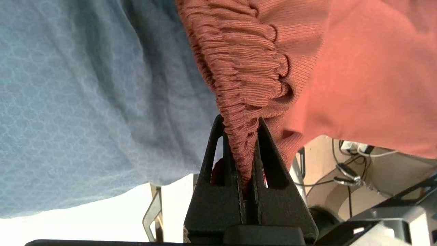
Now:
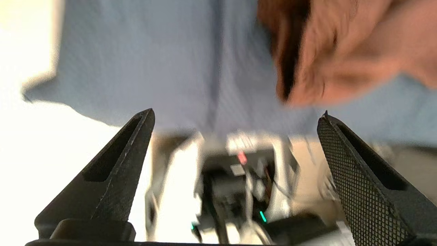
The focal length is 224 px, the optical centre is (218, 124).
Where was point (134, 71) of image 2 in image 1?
[18, 177]
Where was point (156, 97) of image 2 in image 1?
[70, 191]
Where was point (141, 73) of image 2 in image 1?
[30, 175]
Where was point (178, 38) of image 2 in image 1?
[54, 123]
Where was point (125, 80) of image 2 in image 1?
[13, 189]
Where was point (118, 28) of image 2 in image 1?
out of view
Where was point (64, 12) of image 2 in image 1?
out of view
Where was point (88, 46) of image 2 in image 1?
out of view
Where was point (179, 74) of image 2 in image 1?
[83, 160]
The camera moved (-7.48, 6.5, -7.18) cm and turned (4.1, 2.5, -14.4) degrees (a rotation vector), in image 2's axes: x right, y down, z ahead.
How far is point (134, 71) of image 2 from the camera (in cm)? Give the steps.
Match in image 1: (18, 177)
Lens distortion: small
With the camera's turn undone = (18, 177) rotated by (-4.1, -2.5, 14.4) degrees = (-12, 141)
Parallax in x = -12 − 134 = -146 px
Pixels from centre = -12 − 218 = -230 px
Depth = (focal length × move right − pixels from centre × move ahead) / parallax = (224 × (-7.48) − (-230) × (-7.18)) / (-146) = (-1675.52 − 1651.4) / (-146) = -3326.92 / (-146) = 22.8 cm
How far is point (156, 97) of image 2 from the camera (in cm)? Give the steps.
Match in image 1: (70, 191)
Lens distortion: small
With the camera's turn undone = (70, 191) rotated by (-4.1, -2.5, 14.4) degrees = (38, 169)
Parallax in x = 38 − 156 = -118 px
Pixels from centre = 38 − 218 = -180 px
Depth = (focal length × move right − pixels from centre × move ahead) / parallax = (224 × (-7.48) − (-180) × (-7.18)) / (-118) = (-1675.52 − 1292.4) / (-118) = -2967.92 / (-118) = 25.2 cm
